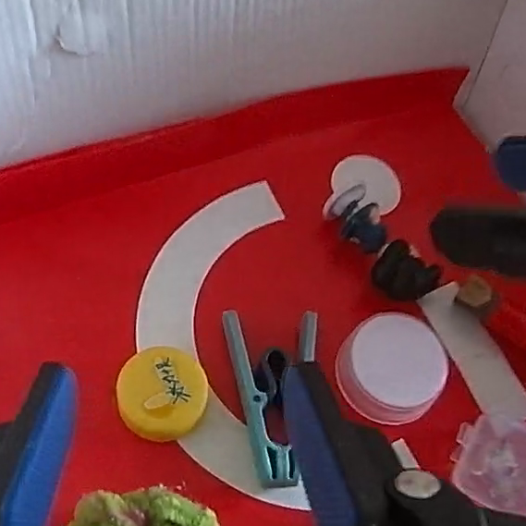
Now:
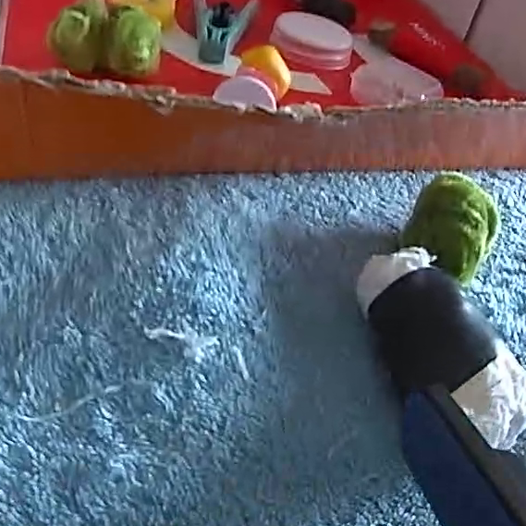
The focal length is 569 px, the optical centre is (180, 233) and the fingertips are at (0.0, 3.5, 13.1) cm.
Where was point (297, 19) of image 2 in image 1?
[375, 345]
